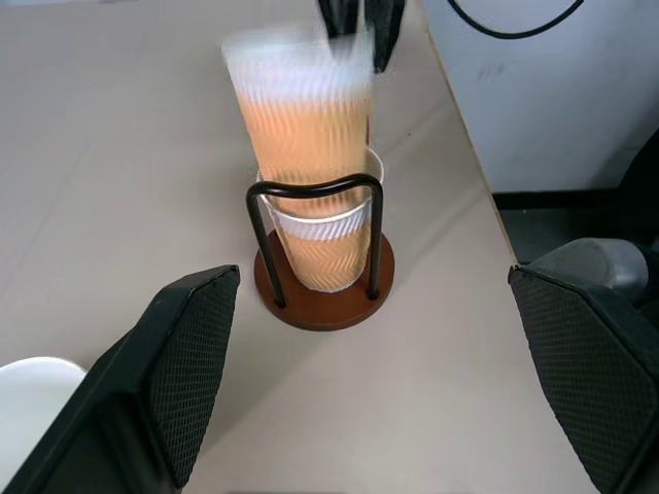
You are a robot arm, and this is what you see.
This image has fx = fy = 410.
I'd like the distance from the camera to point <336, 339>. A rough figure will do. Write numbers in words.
Eleven inches.

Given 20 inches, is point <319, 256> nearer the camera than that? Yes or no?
Yes.

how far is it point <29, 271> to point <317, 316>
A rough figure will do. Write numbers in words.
Nine inches.

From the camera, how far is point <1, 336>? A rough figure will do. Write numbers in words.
Eleven inches.

